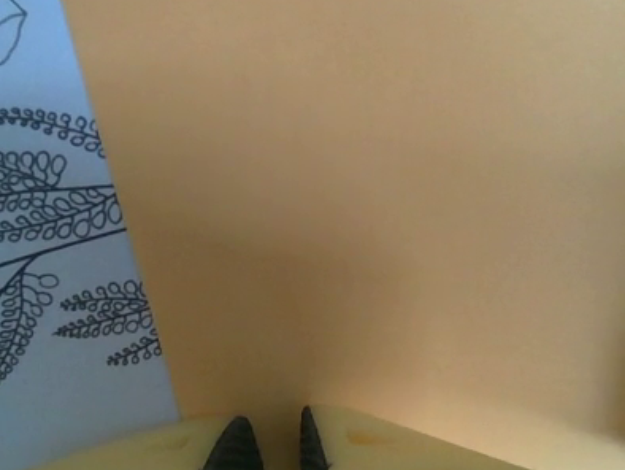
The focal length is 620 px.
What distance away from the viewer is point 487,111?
0.09 metres

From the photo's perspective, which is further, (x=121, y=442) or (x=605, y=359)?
(x=605, y=359)

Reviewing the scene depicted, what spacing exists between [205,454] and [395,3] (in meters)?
0.06

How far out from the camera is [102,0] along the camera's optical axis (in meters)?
0.07

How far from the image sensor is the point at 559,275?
0.323ft

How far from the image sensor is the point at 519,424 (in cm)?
10.2

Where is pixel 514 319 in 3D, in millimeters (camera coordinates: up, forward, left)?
(-13, 98, -30)

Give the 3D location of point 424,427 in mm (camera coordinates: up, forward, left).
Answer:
(-29, 98, -17)

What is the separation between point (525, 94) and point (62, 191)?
0.07 metres

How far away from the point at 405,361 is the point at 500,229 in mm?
24

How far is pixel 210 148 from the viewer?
78 millimetres

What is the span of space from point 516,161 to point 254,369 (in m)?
0.05

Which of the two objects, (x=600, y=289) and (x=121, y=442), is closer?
(x=121, y=442)

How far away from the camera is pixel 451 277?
0.09 metres

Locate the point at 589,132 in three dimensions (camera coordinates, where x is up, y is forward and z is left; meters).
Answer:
(0.015, 0.095, -0.041)

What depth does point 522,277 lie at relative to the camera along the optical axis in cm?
9.6

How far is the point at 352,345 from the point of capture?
9.0 cm

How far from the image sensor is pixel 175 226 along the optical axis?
8.0 cm
